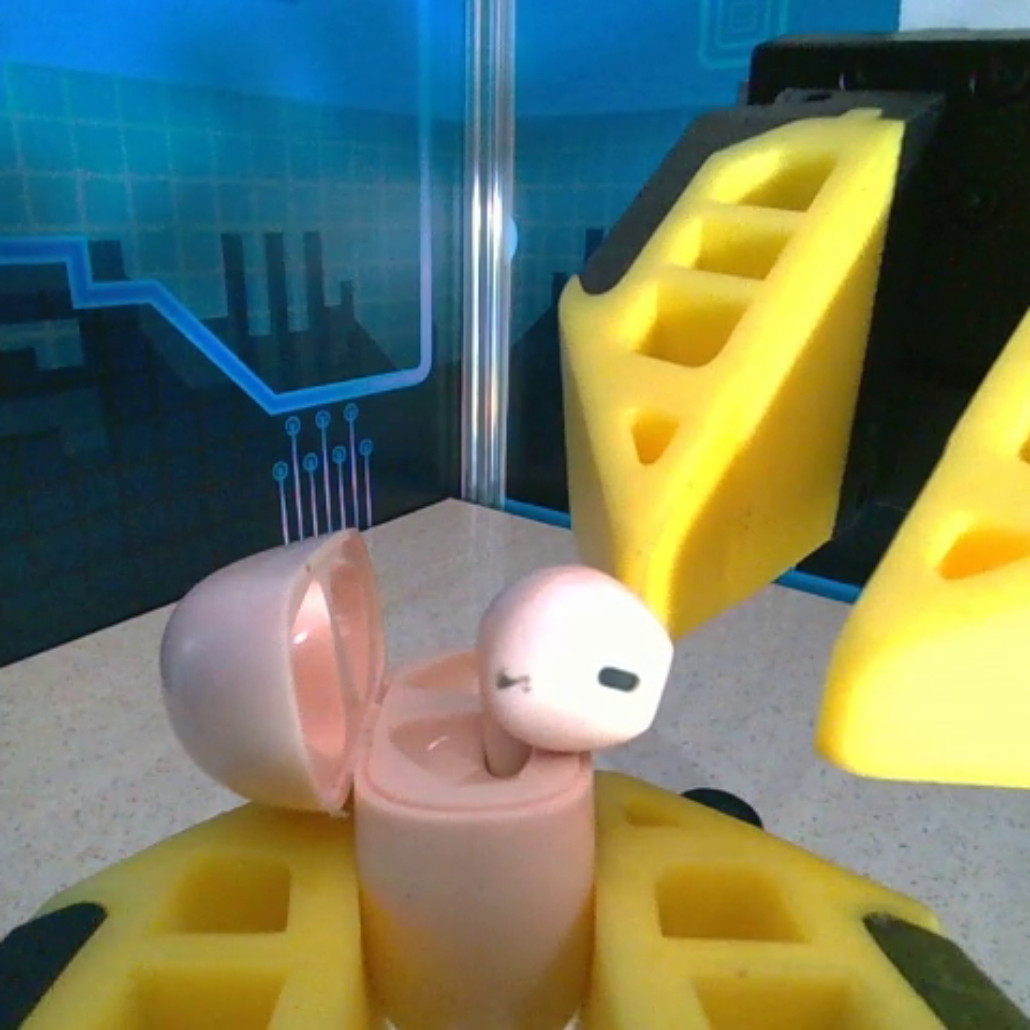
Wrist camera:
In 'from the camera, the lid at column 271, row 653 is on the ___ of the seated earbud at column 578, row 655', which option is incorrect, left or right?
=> right
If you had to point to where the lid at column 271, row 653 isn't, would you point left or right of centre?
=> right
